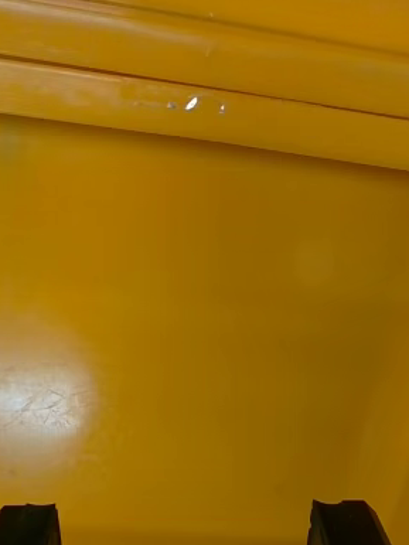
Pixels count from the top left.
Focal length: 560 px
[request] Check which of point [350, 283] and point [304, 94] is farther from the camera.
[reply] point [350, 283]
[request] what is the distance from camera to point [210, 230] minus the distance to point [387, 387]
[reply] -1.6 inches
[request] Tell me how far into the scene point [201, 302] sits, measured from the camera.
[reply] 10.2 inches
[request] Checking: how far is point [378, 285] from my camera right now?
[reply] 10.3 inches
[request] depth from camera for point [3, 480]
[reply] 11.5 inches
